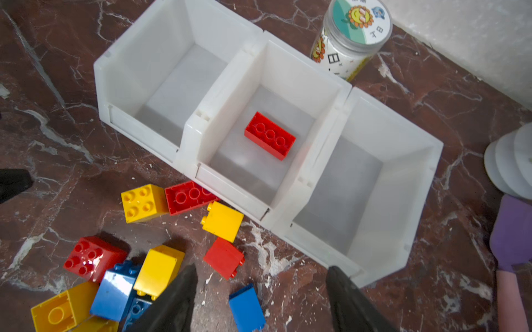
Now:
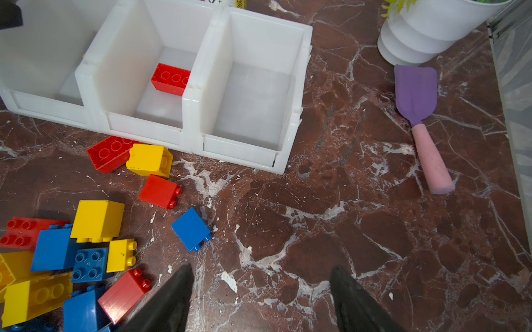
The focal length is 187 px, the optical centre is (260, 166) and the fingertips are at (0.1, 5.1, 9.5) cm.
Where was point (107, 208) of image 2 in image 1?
[174, 267]
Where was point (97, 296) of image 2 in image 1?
out of view
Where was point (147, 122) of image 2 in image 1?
[236, 187]
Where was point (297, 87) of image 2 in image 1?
[412, 219]
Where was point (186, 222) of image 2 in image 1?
[245, 303]
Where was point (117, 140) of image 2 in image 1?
[196, 187]
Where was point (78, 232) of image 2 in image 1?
[141, 285]
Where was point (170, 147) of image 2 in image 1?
[249, 218]
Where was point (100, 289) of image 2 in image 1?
out of view
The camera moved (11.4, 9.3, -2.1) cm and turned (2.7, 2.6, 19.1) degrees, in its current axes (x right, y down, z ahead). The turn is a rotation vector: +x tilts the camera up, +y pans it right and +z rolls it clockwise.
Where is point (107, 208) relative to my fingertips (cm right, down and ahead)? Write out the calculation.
Match in image 1: (174, 267)
Lens distortion: small
Corrected for the turn = (174, 267) rotated by (-2.7, -2.6, -19.1) degrees = (202, 306)
Parallax in y = 306 - 208 = 98 px
Pixels from centre = 306 - 166 = 140 px
Depth = (focal length · move down - pixels from centre · move ahead) / parallax = (187 · 9.3 - 140 · (-2.1)) / 98 = (1739.1 - (-294)) / 98 = 2033.1 / 98 = 20.7 cm
Right of the camera ≈ -16.9 cm
Down from the camera ≈ 4.4 cm
From the fingertips = (right, down, depth) - fingertips = (-16.9, 4.4, 20.7) - (0.1, 5.1, 9.5) = (-17.0, -0.7, 11.2) cm
Would closing now pinch that exact spot? no
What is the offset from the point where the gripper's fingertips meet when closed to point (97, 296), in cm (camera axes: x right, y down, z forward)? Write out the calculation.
Match in image 1: out of view, so can't triangulate
Depth by eye ≈ 20.5 cm
Right of the camera ≈ -17.9 cm
Down from the camera ≈ 13.3 cm
From the fingertips = (right, down, depth) - fingertips = (-17.9, 13.3, 20.5) - (0.1, 5.1, 9.5) = (-18.0, 8.2, 11.0) cm
Would closing now pinch that exact spot? no
